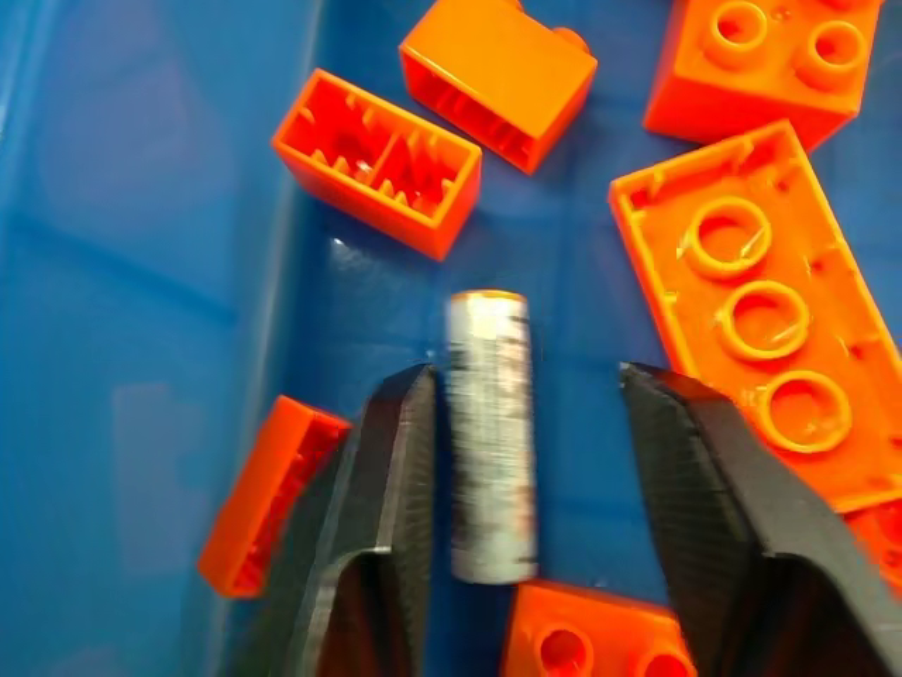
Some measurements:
- Edge to edge, how wide is the battery? Give it in centimeters.
- Approx. 1.5 cm
- Let me know the length of the battery. Give it in centimeters.
- Approx. 5.2 cm
- how far away is the battery from the camera in this shot
Give it in centimeters.
- Approx. 9.9 cm
- Estimate the true distance between the crowding orange brick and the battery. Give it in centimeters.
- Approx. 5.2 cm
- What's the distance from my viewpoint to the crowding orange brick? Give it in centimeters.
- Approx. 10.0 cm
